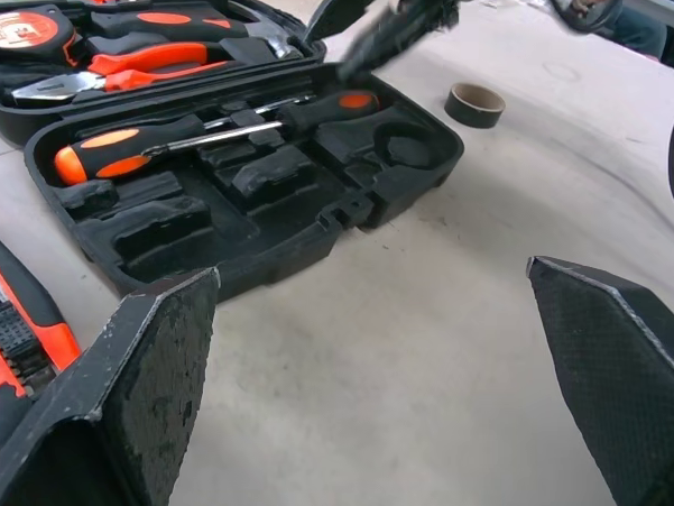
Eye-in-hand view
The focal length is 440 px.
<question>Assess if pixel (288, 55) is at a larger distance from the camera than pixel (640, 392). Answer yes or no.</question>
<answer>Yes.</answer>
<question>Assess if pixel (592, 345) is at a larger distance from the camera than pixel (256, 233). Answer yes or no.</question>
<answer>No.</answer>
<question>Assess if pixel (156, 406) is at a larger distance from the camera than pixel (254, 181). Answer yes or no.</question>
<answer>No.</answer>
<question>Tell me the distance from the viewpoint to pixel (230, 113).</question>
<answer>28.3 centimeters.</answer>
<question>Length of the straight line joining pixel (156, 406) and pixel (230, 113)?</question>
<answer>24.7 centimeters.</answer>
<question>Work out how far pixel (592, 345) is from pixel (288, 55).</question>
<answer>32.7 centimeters.</answer>
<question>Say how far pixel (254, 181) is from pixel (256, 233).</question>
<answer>3.3 centimeters.</answer>
